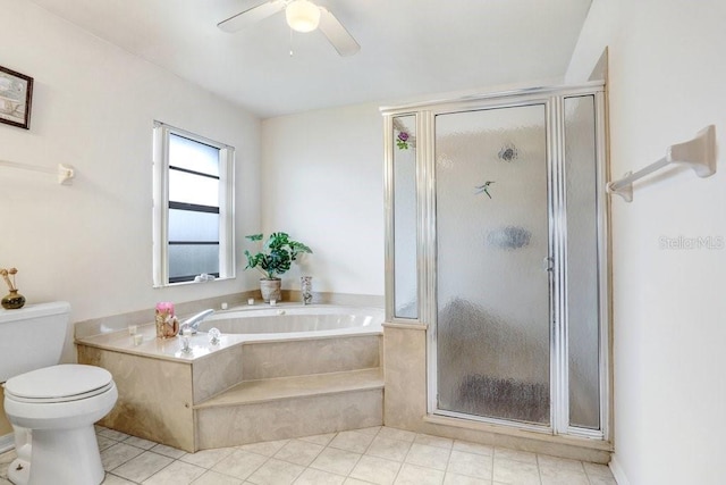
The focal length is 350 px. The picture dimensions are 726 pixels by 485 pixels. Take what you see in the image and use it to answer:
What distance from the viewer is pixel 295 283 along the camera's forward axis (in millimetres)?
3744

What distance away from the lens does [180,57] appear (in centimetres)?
262

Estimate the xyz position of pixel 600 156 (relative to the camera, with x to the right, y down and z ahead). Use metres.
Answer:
(1.21, -0.44, 1.80)

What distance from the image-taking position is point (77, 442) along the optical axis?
5.38ft

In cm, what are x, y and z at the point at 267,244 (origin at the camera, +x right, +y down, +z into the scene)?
(-97, 2, 357)

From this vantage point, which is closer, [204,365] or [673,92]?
[673,92]

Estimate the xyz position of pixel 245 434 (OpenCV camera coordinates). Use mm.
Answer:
(-679, 1109, 2045)

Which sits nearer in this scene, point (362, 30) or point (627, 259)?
point (627, 259)

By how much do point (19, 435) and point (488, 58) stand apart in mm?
3695

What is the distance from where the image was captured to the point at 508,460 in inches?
73.4

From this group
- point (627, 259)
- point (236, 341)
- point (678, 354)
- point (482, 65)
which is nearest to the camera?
point (678, 354)

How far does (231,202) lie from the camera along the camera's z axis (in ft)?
11.6

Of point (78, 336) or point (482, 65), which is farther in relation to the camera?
point (482, 65)

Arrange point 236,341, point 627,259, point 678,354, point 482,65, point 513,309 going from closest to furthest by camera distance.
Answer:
point 678,354 → point 627,259 → point 513,309 → point 236,341 → point 482,65

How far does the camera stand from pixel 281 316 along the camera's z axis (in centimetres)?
325

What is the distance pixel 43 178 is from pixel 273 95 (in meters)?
1.87

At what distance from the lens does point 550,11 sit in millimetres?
2094

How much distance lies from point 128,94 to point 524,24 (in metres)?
2.75

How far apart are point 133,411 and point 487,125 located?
8.75 ft

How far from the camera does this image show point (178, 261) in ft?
9.96

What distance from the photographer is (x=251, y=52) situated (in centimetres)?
254

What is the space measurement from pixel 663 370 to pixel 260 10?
7.47ft

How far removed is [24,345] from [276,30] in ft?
7.49
